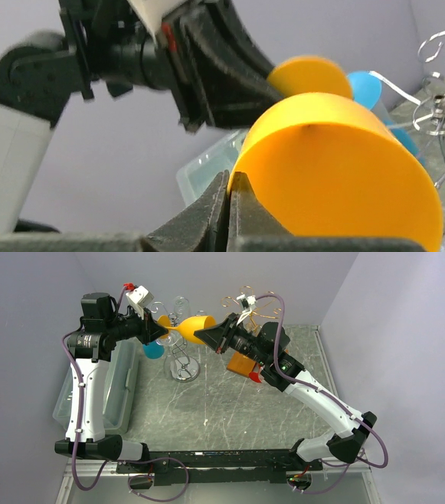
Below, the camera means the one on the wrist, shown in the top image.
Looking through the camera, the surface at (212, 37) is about 24.7 centimetres away.
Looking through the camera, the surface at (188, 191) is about 64.7 centimetres away.
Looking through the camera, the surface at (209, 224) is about 8.6 centimetres away.
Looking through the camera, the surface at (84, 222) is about 73.8 centimetres away.
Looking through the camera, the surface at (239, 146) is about 66.5 centimetres away.
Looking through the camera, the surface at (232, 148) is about 67.3 centimetres away.
